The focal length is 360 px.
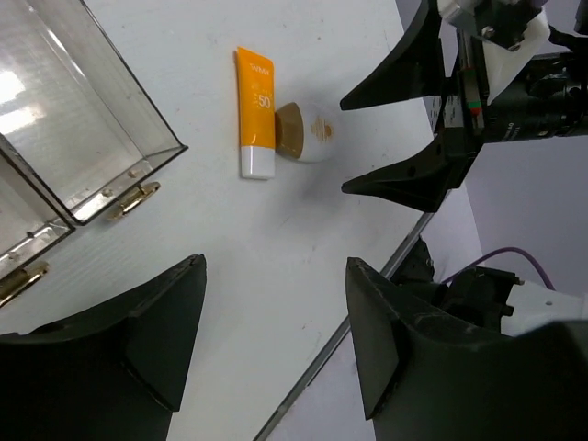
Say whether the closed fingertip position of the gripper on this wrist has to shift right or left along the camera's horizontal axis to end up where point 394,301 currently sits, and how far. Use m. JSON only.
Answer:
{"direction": "right", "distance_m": 0.034}

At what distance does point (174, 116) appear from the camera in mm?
290

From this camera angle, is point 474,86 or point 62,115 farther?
point 62,115

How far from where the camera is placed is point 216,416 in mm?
322

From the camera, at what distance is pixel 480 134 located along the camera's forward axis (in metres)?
0.21

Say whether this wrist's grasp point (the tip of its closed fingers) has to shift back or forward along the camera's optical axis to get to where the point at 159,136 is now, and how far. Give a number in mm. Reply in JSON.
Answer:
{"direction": "forward", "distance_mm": 89}

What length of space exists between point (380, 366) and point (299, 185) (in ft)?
1.00

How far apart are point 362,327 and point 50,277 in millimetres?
216

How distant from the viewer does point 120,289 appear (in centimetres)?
26.5

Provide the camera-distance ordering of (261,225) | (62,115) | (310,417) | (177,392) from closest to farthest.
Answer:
1. (177,392)
2. (62,115)
3. (261,225)
4. (310,417)

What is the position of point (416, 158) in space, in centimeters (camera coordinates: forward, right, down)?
(24.6, 8.9, -4.5)

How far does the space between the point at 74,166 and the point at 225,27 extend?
18.1cm

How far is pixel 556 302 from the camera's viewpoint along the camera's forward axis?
36.8 cm

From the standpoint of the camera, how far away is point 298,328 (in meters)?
0.39

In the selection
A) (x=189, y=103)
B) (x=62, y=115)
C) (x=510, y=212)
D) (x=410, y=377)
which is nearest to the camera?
(x=410, y=377)

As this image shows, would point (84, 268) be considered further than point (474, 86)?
Yes

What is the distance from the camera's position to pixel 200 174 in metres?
0.31

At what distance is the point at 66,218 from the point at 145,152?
0.09 m

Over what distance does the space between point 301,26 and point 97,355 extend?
1.306 feet

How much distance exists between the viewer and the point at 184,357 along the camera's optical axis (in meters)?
0.12

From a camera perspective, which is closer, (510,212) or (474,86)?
(474,86)

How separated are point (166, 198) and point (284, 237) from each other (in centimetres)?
13.1

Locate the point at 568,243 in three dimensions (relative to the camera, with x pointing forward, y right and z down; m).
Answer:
(0.622, 0.490, 0.033)

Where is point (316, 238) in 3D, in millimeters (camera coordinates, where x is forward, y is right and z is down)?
(406, 33, 16)

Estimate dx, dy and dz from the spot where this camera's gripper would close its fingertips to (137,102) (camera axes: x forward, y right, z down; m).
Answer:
(0.077, -0.089, -0.094)

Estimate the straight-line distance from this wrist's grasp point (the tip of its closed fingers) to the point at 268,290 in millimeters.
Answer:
218

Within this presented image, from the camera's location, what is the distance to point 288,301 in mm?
379
